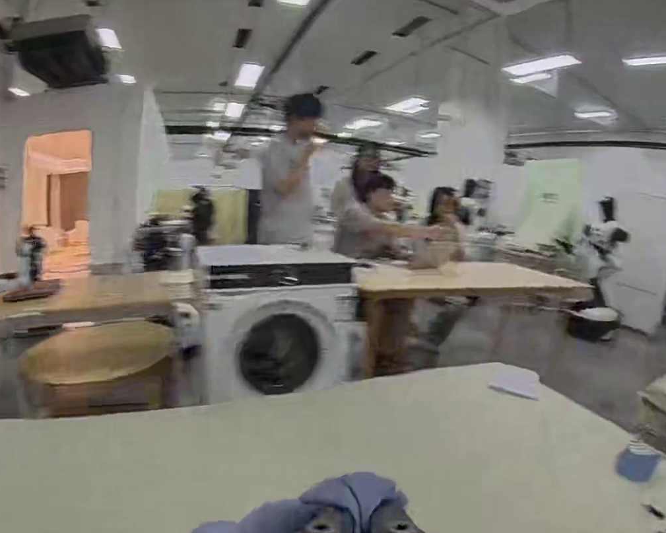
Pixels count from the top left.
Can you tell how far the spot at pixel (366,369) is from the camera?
164.3 cm
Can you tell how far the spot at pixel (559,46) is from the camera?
576.8 cm
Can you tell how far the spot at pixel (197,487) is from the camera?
55.1 cm
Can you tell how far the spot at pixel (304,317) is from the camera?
142.1 cm
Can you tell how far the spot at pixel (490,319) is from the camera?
394.7 cm
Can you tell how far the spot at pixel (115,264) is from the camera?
538.5 cm
